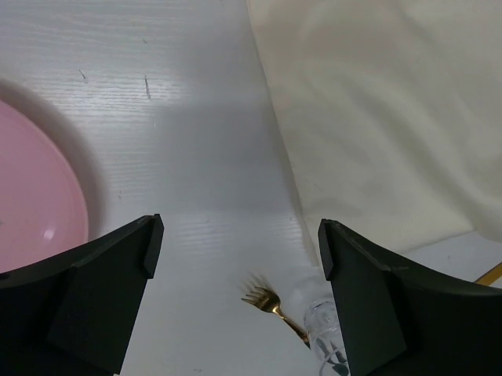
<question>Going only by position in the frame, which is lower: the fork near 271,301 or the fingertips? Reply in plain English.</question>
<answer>In the frame, the fork near 271,301 appears lower than the fingertips.</answer>
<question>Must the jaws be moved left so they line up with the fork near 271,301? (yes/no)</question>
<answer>No.</answer>
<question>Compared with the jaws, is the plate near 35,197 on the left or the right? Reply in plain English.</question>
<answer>To reach the plate near 35,197, the hand has to go left.</answer>
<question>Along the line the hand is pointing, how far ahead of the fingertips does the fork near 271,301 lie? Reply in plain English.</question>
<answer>Measured along the approach axis, the fingertips are short of the fork near 271,301 by 1.3 inches.</answer>
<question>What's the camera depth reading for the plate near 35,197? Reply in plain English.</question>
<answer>The estimated depth of the plate near 35,197 from the camera is 9.7 inches.</answer>
